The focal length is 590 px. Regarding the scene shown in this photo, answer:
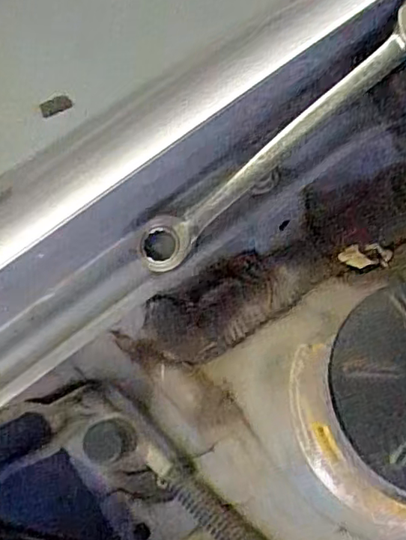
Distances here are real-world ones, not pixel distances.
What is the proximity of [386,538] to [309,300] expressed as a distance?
11.7cm

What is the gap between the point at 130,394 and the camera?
32.0 centimetres

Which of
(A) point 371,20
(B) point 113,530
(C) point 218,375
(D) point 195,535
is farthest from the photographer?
(B) point 113,530

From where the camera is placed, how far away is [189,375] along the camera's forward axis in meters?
0.301

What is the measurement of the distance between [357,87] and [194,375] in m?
0.159

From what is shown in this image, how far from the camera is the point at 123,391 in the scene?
320 mm

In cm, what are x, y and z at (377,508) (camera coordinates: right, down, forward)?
(7.7, 10.5, 25.3)

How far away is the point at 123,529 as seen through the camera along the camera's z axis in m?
0.413

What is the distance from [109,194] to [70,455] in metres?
0.235

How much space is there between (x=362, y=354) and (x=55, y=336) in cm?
14.3

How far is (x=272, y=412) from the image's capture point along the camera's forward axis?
28.1cm

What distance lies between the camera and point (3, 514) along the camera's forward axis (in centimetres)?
42.6

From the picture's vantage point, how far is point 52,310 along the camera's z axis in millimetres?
283

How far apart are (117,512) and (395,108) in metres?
0.322

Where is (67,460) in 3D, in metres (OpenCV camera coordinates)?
(-0.099, 0.138, 0.414)

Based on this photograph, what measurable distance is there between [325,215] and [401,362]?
0.315 ft

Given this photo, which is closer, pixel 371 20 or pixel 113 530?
pixel 371 20

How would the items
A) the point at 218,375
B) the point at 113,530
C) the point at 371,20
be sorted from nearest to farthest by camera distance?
the point at 371,20
the point at 218,375
the point at 113,530

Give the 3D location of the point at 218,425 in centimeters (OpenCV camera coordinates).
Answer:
(0.8, 7.9, 29.3)

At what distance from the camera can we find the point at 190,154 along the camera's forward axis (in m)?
0.267

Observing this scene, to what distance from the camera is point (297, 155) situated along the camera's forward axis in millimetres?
285

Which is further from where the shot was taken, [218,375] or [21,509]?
[21,509]
